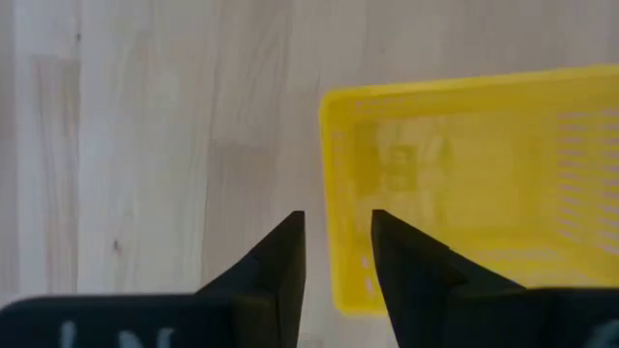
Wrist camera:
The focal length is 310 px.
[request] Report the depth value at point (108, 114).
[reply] 21.0 centimeters
